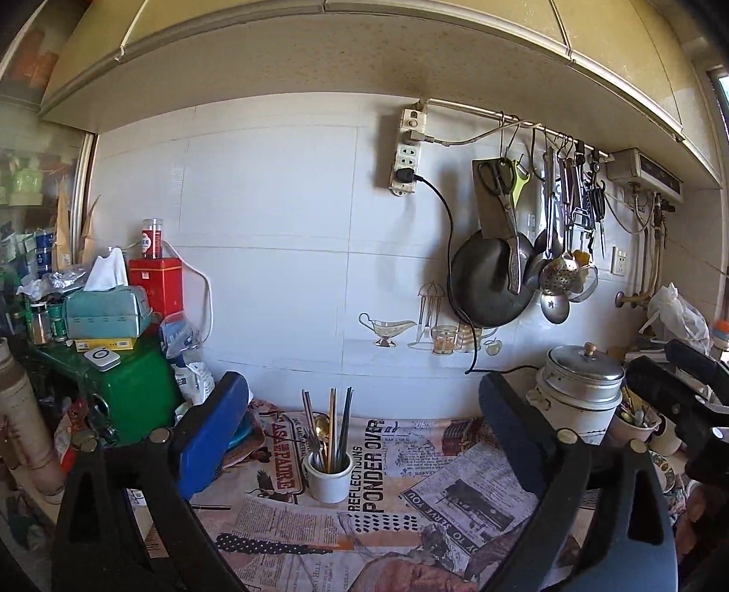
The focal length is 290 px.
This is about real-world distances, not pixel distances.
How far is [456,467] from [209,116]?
3.531 feet

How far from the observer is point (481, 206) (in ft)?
1.854

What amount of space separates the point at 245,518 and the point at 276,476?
0.139 metres

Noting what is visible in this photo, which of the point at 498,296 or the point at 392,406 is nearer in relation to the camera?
the point at 498,296

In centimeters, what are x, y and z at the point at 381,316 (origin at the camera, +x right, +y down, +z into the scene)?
(4.0, 4.8, 67.5)

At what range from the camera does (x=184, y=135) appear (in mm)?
573

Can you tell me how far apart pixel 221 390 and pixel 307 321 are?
22.77 inches

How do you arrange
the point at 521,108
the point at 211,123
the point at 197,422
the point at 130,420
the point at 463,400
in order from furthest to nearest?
the point at 463,400
the point at 211,123
the point at 521,108
the point at 130,420
the point at 197,422

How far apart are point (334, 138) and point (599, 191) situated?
2.243 feet

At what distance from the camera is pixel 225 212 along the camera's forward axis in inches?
24.35

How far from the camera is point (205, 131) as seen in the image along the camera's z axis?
0.574m

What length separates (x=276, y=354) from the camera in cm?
68.9

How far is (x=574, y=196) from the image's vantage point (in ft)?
1.717

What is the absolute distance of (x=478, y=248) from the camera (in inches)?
22.58

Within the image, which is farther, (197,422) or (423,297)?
(423,297)

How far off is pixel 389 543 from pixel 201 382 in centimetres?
48.8

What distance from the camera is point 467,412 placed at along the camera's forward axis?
0.732m

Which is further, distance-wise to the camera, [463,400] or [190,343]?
[463,400]

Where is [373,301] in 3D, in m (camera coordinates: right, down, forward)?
(0.021, 0.012, 0.667)

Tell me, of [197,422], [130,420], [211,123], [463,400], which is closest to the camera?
[197,422]

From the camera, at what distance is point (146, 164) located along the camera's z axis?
0.580m

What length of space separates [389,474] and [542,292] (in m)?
0.561

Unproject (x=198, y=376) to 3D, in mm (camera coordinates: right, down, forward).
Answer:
(-348, 170, 521)
